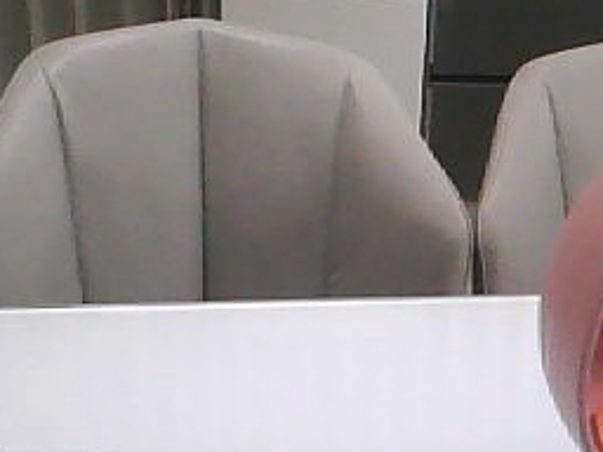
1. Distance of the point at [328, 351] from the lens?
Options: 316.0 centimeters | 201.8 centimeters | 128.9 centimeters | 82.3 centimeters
82.3 centimeters
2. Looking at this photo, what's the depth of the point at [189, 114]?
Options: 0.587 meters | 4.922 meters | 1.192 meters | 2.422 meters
1.192 meters
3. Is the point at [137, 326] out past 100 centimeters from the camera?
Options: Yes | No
No
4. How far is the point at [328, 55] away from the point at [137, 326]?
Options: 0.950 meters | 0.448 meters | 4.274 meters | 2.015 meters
0.448 meters
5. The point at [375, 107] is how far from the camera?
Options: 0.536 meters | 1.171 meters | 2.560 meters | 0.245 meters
1.171 meters
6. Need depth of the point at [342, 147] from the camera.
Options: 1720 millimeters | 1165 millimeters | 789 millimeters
1165 millimeters
